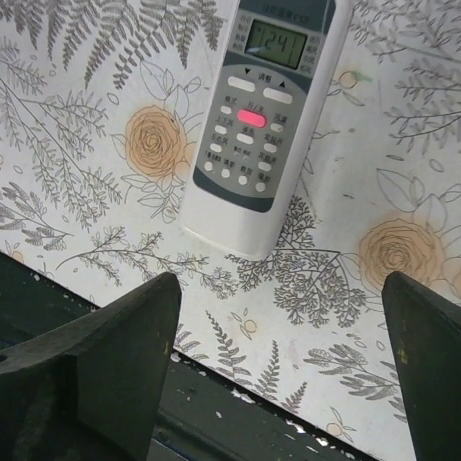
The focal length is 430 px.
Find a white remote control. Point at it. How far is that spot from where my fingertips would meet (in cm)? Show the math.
Where the fingertips would meet: pixel (280, 282), depth ≈ 14.9 cm
White remote control: pixel (286, 38), depth ≈ 19.2 cm
Ahead = object depth − fingertip depth = 19.2 − 14.9 = 4.3 cm
Right of the fingertips ≈ 0.2 cm
Down from the fingertips ≈ -10.3 cm
Distance = √(ahead² + right² + down²) = √(4.3² + 0.2² + (-10.3)²) = 11.2 cm
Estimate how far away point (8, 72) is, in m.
0.268
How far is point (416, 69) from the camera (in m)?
0.193
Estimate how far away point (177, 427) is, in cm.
27.4
